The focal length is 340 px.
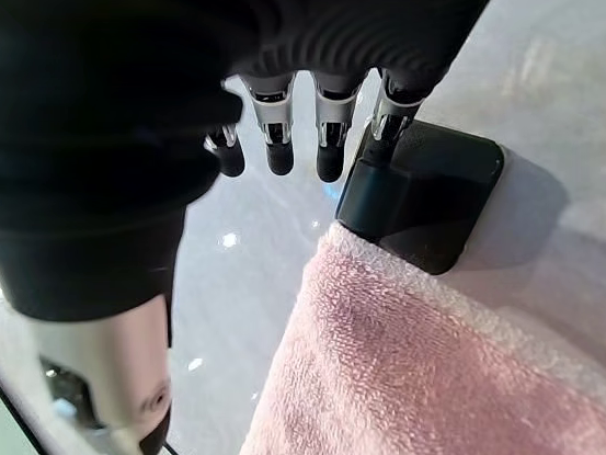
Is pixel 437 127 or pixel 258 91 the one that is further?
pixel 437 127

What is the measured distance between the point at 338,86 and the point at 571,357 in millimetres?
165

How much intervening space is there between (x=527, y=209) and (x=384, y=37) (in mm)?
150

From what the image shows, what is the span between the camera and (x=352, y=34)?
0.258ft

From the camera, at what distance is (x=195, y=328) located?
0.359m

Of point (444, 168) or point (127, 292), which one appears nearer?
point (127, 292)

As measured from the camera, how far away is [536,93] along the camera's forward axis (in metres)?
0.184

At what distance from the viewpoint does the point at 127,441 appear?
72 millimetres

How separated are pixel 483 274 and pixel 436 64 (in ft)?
0.431

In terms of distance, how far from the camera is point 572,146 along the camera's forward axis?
0.576 feet

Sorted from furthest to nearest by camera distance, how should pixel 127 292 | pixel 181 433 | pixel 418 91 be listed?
pixel 181 433 > pixel 418 91 > pixel 127 292

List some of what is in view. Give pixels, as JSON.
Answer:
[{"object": "dark bracket", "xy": [423, 197]}]

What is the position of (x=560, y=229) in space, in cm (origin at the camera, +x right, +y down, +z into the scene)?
(13.1, 0.1, 17.8)

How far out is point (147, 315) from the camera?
6.7 centimetres

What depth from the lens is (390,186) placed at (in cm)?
20.1

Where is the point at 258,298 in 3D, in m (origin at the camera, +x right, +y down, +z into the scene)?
(-0.041, 0.064, 0.308)

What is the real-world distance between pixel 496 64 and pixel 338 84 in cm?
11.5

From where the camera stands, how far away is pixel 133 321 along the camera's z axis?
0.064m
